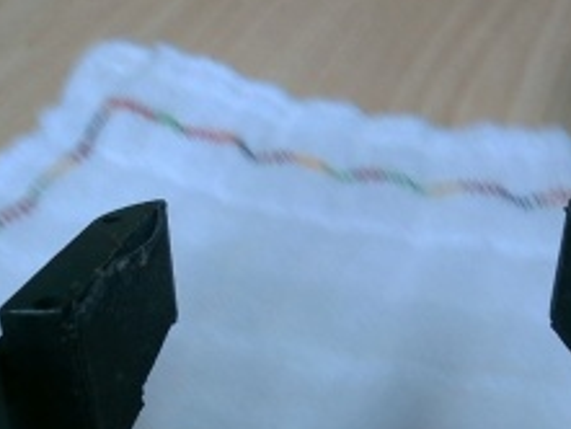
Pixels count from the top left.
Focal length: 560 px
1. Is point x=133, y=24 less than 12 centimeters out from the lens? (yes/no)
no
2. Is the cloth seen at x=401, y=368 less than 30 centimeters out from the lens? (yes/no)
yes
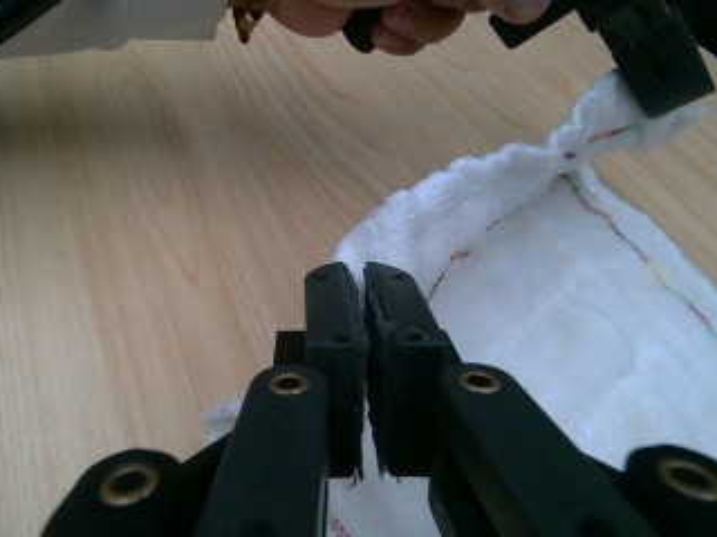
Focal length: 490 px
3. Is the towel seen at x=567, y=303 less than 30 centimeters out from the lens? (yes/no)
yes
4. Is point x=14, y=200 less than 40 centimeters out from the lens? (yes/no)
yes
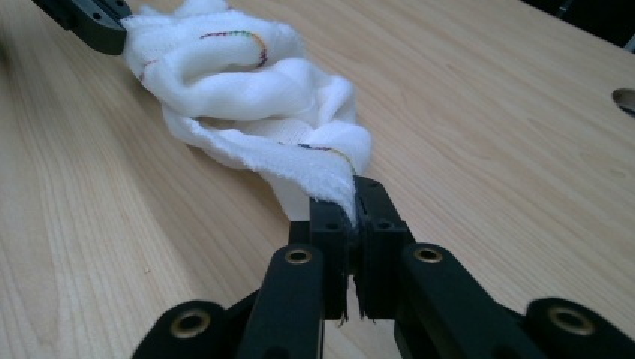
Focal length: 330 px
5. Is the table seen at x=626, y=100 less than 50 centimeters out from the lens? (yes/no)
yes
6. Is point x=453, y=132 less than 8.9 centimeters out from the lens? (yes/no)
no
